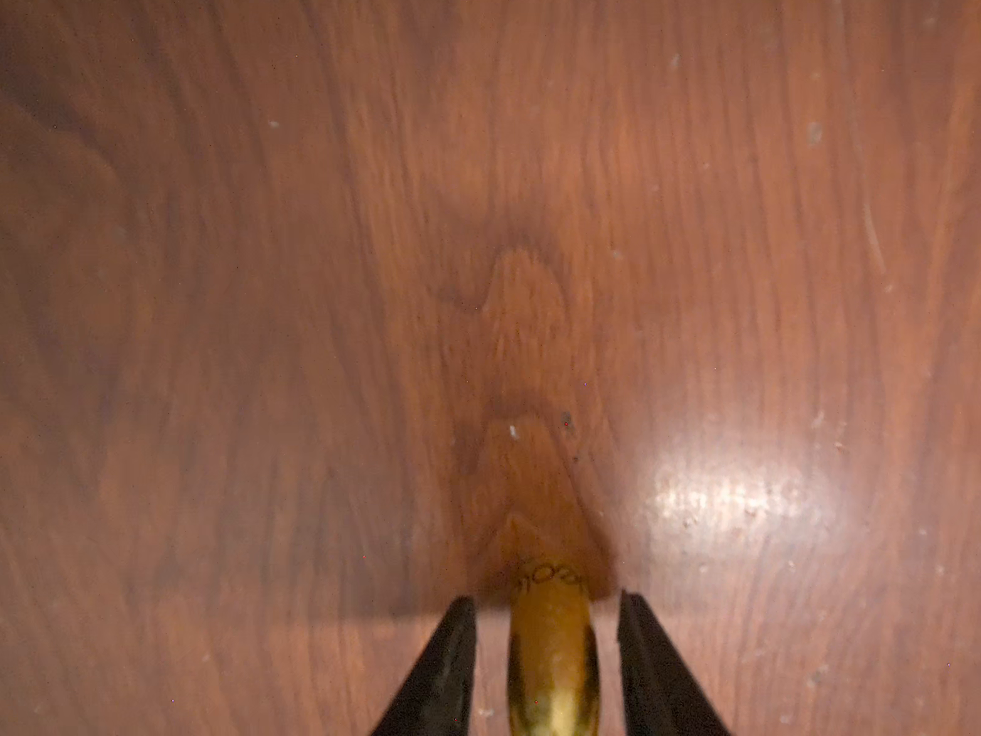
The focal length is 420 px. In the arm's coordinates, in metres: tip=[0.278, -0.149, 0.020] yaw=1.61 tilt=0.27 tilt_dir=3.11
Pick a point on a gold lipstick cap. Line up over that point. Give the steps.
Gold lipstick cap: at (552, 640)
Where the gripper would land: (551, 609)
Gap right in the image ≈ -0.001 m
Gap up in the image ≈ 0.004 m
Image right, in the arm's axes = (cos(yaw), sin(yaw)) = (cos(1.61), sin(1.61)) = (-0.039, 0.999)
Image up, in the arm's axes = (-sin(yaw), cos(yaw)) = (-0.999, -0.039)
Move = gap right × image right + gap up × image up = -0.001 × (-0.039, 0.999) + 0.004 × (-0.999, -0.039) = (-0.004, -0.001) m
New position = tip + move = (0.278, -0.149) + (-0.004, -0.001) = (0.274, -0.150) m
Distance to move = √((-0.004)² + (-0.001)²) = 0.004 m
Lined up already (within 0.02 m)? 0.004 < 0.02, so yes
